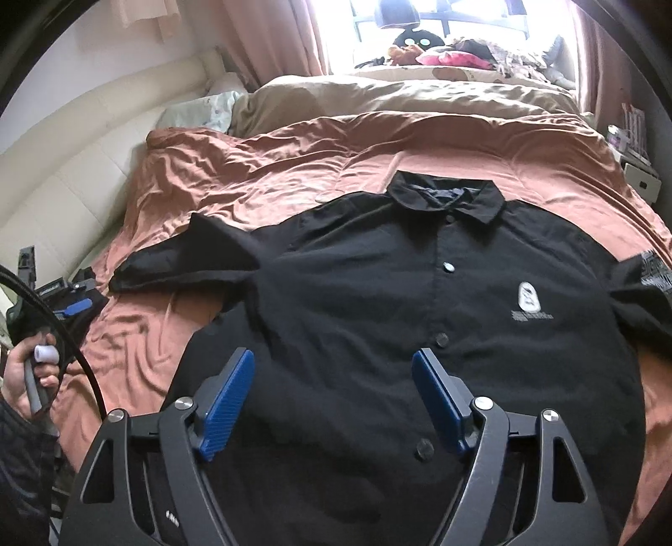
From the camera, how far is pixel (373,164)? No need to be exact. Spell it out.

fifty-three centimetres

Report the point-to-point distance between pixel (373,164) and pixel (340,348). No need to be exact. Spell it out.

forty-six centimetres

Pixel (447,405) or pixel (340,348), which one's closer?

pixel (447,405)

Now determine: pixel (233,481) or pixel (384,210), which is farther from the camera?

pixel (384,210)

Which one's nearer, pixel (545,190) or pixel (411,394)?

pixel (411,394)

